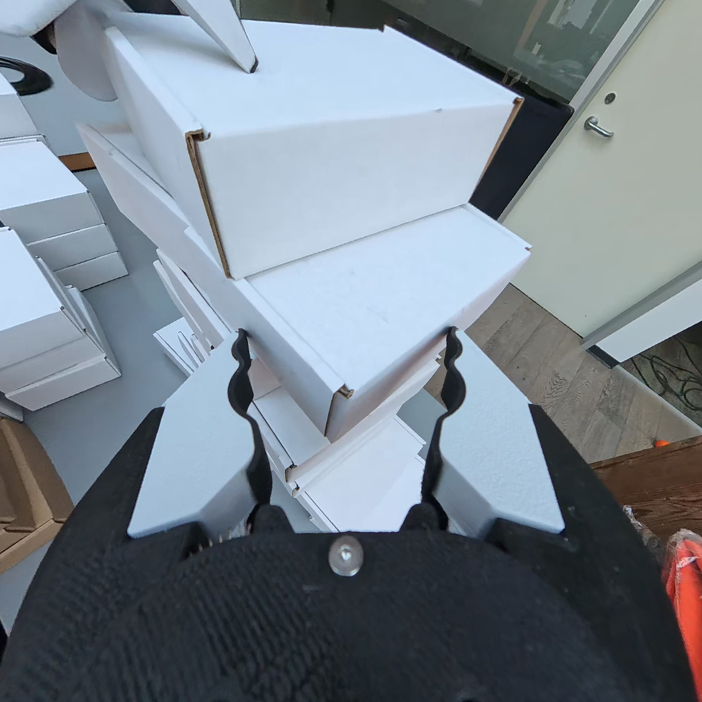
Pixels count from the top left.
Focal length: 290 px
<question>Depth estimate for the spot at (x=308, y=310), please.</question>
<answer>approx. 11.6 cm</answer>
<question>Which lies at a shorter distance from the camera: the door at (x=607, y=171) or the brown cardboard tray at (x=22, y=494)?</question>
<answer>the brown cardboard tray</answer>
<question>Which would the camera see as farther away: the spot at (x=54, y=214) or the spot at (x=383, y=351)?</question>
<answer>the spot at (x=54, y=214)</answer>
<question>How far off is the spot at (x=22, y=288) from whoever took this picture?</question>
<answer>approx. 32.3 cm</answer>
